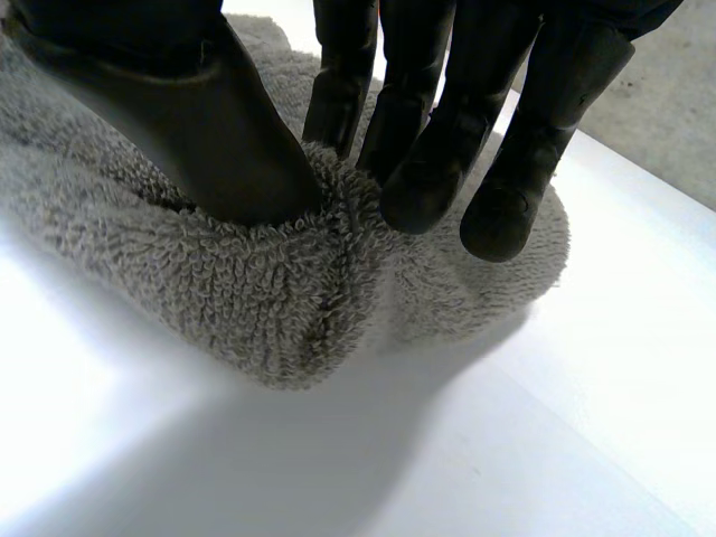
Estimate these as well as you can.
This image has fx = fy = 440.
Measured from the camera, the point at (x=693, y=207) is 21.4 inches away.
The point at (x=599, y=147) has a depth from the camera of 22.8 inches.
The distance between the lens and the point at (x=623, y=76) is 22.6 inches.
